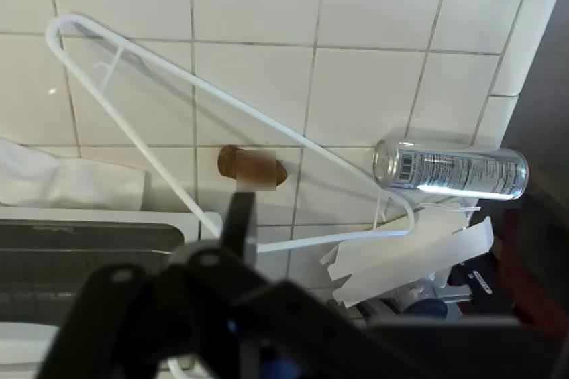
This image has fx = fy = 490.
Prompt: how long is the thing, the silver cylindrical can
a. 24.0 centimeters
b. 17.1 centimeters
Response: b.

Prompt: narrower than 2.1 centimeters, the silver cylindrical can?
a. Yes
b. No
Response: b.

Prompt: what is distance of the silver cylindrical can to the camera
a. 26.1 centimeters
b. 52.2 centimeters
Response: b.

